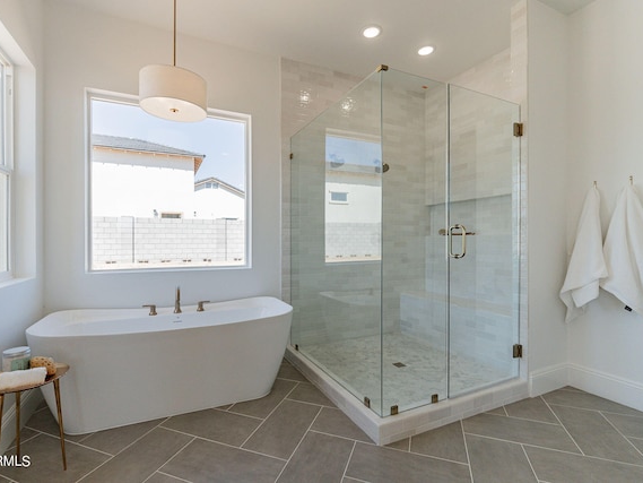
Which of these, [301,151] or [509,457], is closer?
[509,457]

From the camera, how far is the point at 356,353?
2.57 meters

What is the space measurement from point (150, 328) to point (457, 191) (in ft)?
8.82

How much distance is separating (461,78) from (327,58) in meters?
1.54

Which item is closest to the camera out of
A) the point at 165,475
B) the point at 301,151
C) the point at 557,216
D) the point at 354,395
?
the point at 165,475

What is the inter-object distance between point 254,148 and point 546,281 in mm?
2755

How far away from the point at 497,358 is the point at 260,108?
10.1 ft

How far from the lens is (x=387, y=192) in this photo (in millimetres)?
2482

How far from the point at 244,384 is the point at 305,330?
3.12 ft

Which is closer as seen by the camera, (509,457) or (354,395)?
(509,457)

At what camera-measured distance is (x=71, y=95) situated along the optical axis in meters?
2.47

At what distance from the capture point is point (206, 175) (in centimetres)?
305

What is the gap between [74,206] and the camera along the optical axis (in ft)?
8.17

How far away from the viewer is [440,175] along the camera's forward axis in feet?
9.14

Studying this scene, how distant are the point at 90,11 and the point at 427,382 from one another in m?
3.91

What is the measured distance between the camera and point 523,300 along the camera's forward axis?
8.25 feet

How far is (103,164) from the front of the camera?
268 centimetres

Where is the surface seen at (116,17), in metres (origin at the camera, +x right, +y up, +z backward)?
(-1.70, 1.85, -2.60)

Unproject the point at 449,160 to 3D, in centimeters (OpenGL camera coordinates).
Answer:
(105, 68, -271)

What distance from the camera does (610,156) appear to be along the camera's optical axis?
243 centimetres

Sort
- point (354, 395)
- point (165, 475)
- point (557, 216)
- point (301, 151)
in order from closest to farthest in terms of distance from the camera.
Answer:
point (165, 475) < point (354, 395) < point (557, 216) < point (301, 151)

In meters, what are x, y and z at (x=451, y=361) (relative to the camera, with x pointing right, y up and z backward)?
(1.00, -0.93, -2.53)
